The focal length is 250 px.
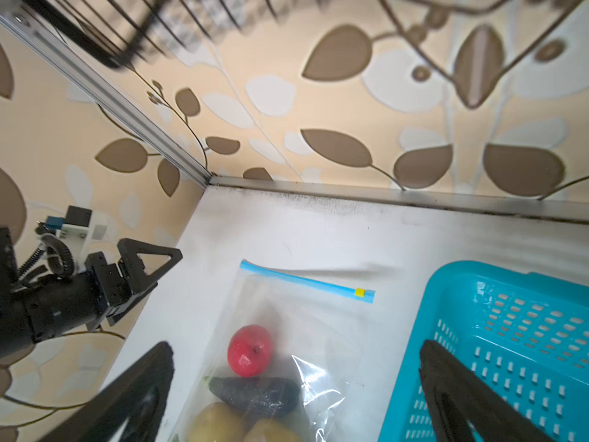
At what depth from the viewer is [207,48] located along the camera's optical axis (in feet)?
0.998

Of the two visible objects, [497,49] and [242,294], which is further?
[242,294]

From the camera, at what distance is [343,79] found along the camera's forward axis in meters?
0.268

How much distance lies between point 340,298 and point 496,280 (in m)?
0.195

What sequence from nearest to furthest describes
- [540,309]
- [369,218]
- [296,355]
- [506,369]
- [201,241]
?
[540,309], [506,369], [296,355], [369,218], [201,241]

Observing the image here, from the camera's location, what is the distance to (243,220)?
52.2 cm

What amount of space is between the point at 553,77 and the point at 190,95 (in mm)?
441

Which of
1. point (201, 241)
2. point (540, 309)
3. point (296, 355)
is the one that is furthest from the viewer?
point (201, 241)

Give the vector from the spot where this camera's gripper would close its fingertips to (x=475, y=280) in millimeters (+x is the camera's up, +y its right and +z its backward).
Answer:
(2, 150, -109)

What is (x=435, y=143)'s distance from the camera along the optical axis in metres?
0.296

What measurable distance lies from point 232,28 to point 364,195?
29.0cm

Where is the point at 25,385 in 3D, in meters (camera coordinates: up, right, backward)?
(-0.282, -0.494, -0.469)

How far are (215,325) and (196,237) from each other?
207 millimetres

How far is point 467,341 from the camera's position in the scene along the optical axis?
266 mm

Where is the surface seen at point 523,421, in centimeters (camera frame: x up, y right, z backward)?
(-4.6, 5.6, -6.1)

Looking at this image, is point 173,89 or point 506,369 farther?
point 173,89

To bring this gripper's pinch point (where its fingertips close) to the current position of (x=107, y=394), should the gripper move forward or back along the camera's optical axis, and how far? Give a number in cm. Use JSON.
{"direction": "back", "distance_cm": 2.8}

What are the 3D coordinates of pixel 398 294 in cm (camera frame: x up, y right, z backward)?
(-8.9, 13.5, -32.3)

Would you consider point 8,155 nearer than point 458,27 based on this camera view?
No

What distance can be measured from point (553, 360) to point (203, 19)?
18.64 inches

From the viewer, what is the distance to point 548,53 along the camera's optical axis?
0.603 feet

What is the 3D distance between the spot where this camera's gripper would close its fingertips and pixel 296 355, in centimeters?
28.8

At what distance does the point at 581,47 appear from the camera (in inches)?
6.84

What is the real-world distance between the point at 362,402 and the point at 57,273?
0.377 m

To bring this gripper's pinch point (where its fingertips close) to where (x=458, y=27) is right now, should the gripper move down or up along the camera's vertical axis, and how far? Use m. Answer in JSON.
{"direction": "up", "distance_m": 0.192}

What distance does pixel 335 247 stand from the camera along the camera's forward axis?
1.292 feet

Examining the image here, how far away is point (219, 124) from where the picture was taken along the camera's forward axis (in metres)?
0.445
